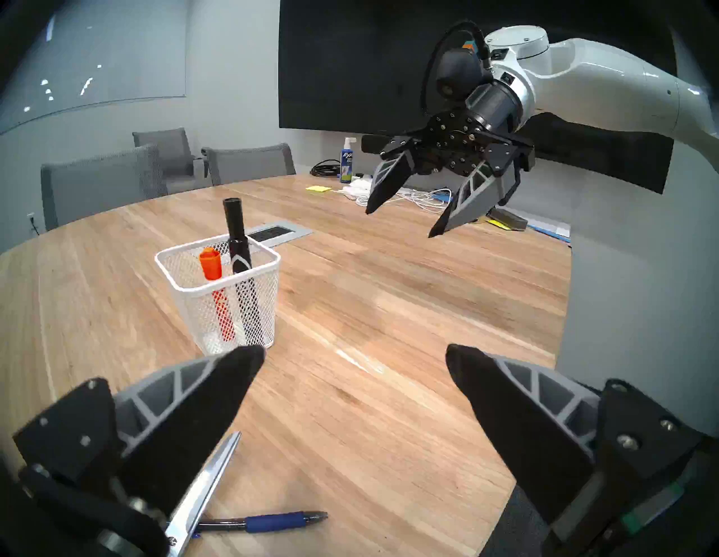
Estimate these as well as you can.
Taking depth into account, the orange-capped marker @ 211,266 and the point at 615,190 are 46.9 inches apart.
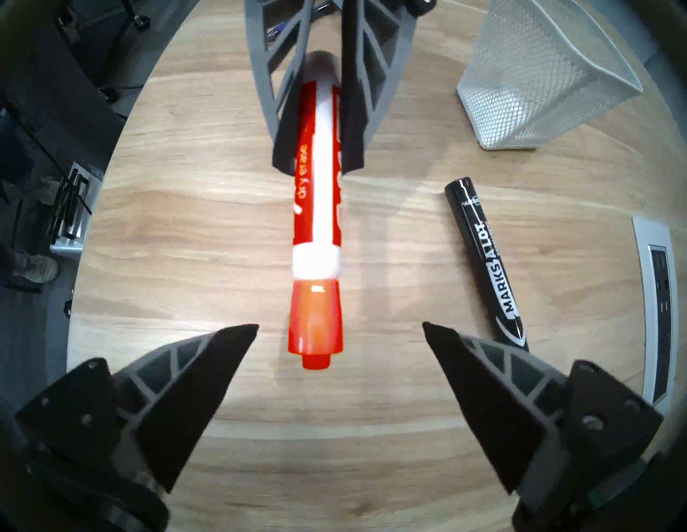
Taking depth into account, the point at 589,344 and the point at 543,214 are 4.5 inches apart.
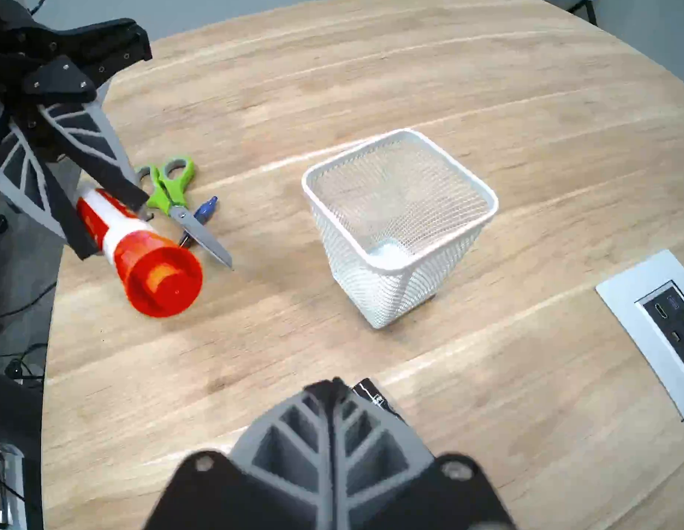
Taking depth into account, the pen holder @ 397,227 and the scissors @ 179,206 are 8.7 inches apart.
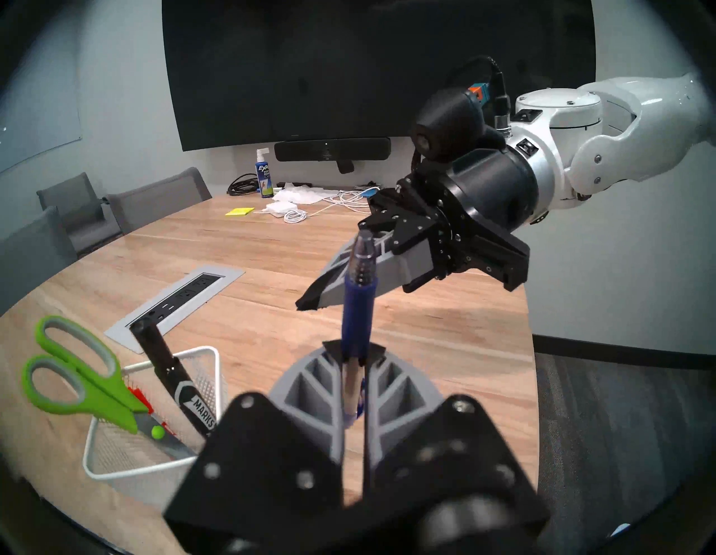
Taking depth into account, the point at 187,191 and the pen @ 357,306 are 51.2 inches apart.
